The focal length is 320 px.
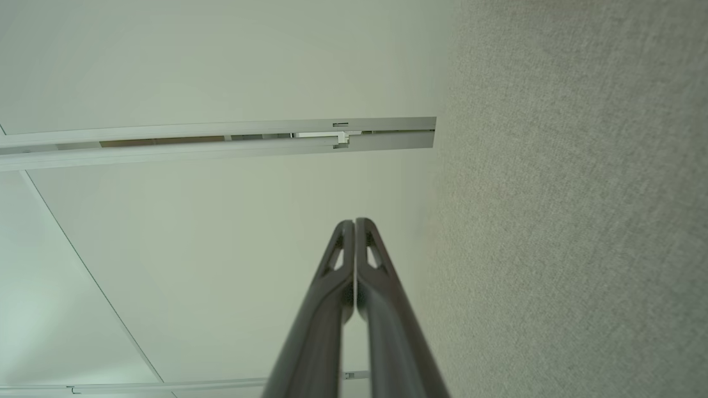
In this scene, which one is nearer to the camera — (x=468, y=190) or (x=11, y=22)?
(x=468, y=190)

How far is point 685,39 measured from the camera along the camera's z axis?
0.374ft

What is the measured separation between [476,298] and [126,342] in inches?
51.13

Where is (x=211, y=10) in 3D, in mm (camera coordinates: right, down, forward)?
(-270, -359, 586)

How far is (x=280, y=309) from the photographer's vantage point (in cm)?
102.6

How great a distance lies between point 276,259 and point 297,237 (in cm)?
10.5

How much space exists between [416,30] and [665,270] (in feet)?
2.035

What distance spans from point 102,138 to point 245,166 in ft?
1.071

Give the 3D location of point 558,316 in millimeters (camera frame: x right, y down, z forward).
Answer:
(120, 69, 186)

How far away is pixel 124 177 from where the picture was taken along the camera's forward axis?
0.747 meters

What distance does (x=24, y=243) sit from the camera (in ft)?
2.723

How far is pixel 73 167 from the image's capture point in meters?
0.723

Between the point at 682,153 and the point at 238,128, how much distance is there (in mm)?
719

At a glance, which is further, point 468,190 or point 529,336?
point 468,190

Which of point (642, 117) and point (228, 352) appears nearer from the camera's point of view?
point (642, 117)

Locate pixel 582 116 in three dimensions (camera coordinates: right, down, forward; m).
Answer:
(0.118, -0.042, 0.163)

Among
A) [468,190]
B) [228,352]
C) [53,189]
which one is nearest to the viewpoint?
[468,190]

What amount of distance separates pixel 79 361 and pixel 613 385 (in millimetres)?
1637

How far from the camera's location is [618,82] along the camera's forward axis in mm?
143

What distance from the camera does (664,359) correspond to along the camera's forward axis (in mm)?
127

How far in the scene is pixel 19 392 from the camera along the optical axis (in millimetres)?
1232

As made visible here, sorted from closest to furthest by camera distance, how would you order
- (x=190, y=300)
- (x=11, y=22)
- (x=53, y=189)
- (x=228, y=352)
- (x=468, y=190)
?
1. (x=468, y=190)
2. (x=11, y=22)
3. (x=53, y=189)
4. (x=190, y=300)
5. (x=228, y=352)

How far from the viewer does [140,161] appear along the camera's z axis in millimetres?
722
